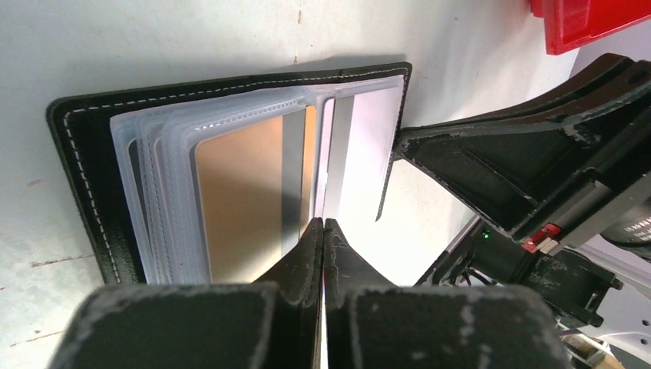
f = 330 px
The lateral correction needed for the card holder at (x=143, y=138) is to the left.
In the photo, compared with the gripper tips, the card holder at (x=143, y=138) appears higher.
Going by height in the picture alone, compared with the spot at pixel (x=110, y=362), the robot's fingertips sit higher.
